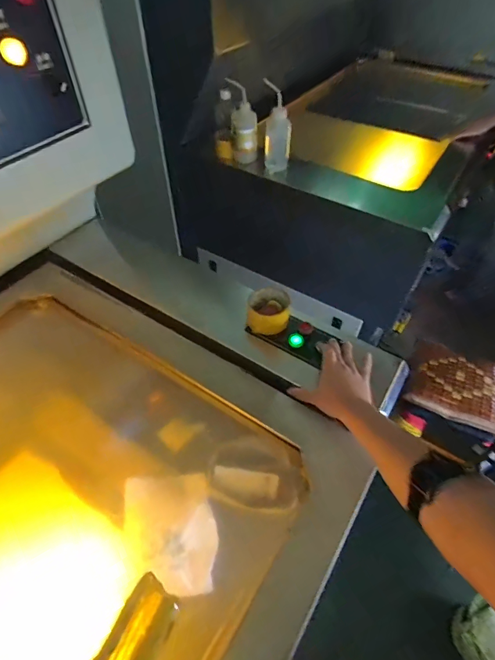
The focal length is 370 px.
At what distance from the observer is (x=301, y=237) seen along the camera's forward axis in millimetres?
1253

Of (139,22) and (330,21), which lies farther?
(330,21)

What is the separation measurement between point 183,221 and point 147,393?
27.27 inches

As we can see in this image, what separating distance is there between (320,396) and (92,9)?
71.6 centimetres

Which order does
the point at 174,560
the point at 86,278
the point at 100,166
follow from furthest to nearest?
1. the point at 86,278
2. the point at 100,166
3. the point at 174,560

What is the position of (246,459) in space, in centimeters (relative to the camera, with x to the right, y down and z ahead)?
(-0.2, 29.0, 83.5)

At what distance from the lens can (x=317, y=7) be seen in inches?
51.91

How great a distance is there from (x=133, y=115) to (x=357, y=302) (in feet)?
3.14

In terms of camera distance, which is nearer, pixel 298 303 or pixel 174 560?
pixel 174 560

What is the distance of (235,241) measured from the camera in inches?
56.00

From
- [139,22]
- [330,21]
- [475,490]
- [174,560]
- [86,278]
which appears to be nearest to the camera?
[475,490]

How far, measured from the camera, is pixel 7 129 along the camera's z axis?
20.66 inches

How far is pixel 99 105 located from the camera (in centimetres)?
67.2

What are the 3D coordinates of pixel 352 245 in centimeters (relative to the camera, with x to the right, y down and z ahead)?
(31.9, -25.7, 114.0)

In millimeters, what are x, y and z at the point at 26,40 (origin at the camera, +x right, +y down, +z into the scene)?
(-298, -390, 505)

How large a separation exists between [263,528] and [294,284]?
2.906ft

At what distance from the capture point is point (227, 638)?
1.523 ft

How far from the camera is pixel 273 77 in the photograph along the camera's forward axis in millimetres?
1564

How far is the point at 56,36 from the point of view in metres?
0.54

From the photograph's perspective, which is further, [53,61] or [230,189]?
[230,189]

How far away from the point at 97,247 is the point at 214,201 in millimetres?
528

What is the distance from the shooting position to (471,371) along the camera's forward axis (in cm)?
125.3

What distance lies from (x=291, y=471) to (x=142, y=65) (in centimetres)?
117.6
